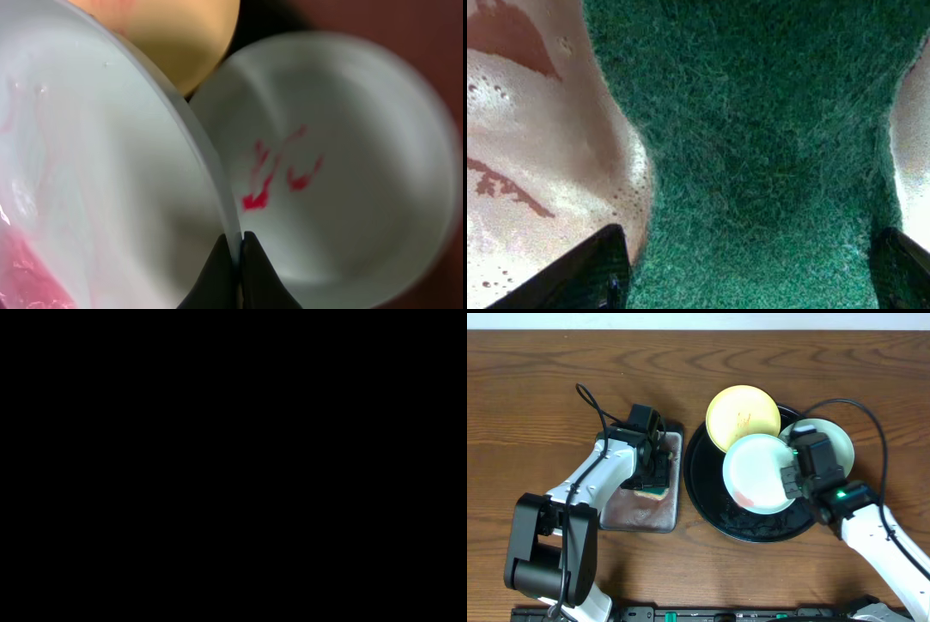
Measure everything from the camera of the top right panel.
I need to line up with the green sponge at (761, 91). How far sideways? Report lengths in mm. right 3 millimetres
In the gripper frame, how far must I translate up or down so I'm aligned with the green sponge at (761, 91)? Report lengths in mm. up 38 millimetres
